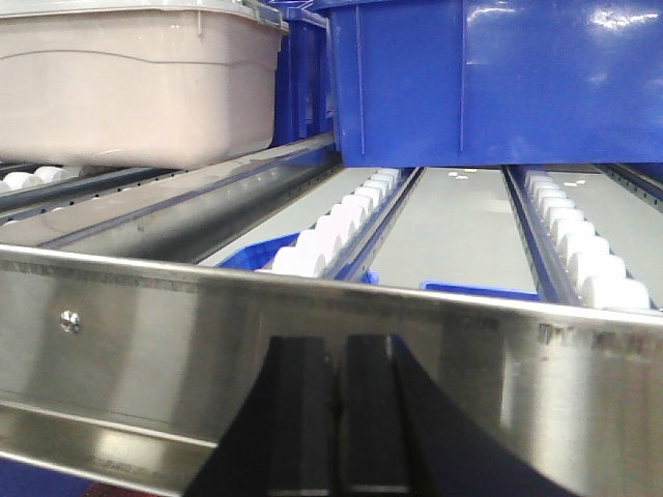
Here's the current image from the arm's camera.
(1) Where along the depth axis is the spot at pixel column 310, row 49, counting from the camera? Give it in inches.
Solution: Looks like 25.7 in.
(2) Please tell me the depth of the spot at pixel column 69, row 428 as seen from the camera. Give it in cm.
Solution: It's about 17.7 cm away.
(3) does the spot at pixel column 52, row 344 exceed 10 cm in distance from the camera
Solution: yes
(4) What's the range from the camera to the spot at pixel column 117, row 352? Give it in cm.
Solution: 15.9 cm or so.
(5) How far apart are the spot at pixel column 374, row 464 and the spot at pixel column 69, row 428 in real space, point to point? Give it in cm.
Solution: I'd say 14.3 cm.
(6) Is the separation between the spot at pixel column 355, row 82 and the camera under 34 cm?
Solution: no
